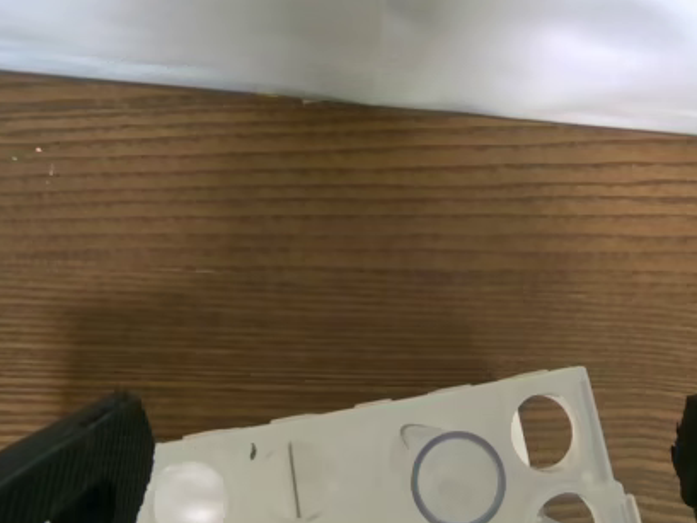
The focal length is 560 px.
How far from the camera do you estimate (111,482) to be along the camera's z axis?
0.093m

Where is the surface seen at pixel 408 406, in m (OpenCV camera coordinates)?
(0.015, 0.036, 0.140)

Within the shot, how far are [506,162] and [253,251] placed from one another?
0.405ft

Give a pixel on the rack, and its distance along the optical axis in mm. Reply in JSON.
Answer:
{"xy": [380, 488], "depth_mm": 136}

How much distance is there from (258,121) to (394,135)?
0.207ft

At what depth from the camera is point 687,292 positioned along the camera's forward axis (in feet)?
0.781

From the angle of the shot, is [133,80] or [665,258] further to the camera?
[133,80]

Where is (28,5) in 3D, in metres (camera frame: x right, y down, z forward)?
(-0.128, -0.103, 0.239)

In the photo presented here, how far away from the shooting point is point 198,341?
0.770ft

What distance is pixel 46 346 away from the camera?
0.782ft

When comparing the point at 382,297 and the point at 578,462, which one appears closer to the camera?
the point at 578,462

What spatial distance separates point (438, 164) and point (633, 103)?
0.093 m

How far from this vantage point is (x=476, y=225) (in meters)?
0.249

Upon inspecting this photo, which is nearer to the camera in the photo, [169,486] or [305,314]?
[169,486]

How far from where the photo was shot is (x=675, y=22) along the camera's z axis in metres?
0.196

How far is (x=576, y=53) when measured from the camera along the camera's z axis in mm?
217

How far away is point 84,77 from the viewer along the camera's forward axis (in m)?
0.272

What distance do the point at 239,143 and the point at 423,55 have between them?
9.2 centimetres
